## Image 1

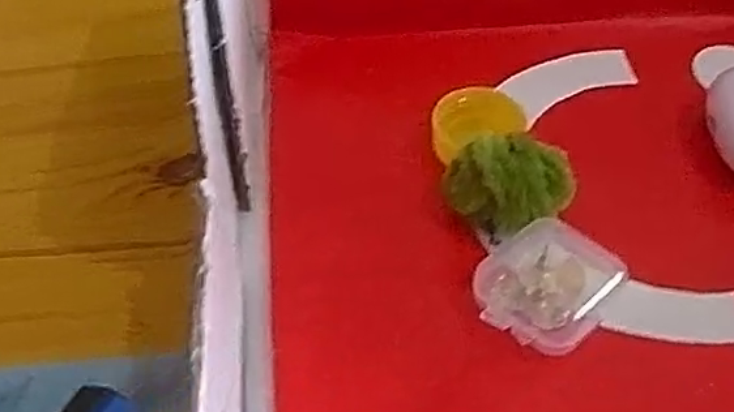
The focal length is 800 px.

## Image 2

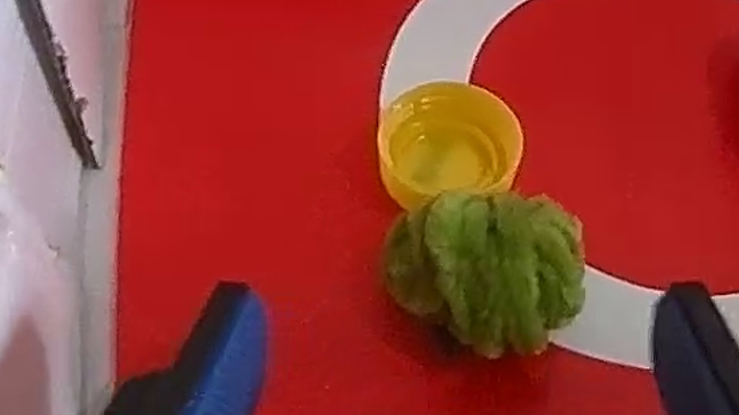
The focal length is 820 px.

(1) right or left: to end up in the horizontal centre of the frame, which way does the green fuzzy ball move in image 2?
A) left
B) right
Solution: A
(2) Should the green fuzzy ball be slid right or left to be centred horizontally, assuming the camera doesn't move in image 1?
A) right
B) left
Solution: B
